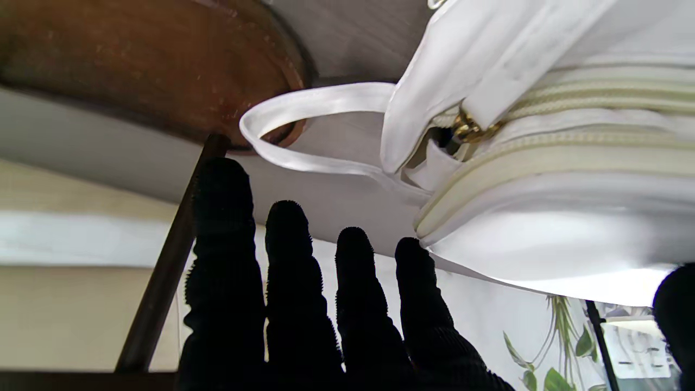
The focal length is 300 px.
depth of the stand post @ [163, 271]:
16.7cm
closest to lens, pixel [183, 172] or pixel [251, 150]:
pixel [251, 150]
foreground pick, pixel [313, 50] vs pixel [28, 216]:
pixel [313, 50]
pixel [102, 42] vs pixel [135, 289] closest:
pixel [102, 42]
depth of pixel [16, 172]:
30.0cm
spatial distance pixel [16, 172] to the stand post @ [163, 271]:
28.3cm
